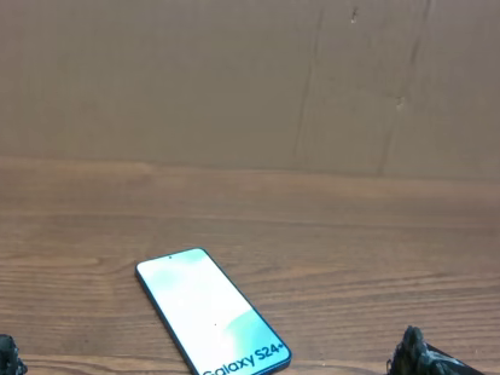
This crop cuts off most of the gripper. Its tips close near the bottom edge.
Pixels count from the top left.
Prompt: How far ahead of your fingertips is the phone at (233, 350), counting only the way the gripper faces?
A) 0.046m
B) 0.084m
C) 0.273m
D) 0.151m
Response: D) 0.151m

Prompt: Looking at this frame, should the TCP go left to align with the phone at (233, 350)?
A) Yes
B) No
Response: B) No

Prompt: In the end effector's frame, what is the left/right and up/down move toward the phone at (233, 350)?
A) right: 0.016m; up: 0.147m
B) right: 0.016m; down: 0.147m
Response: B) right: 0.016m; down: 0.147m

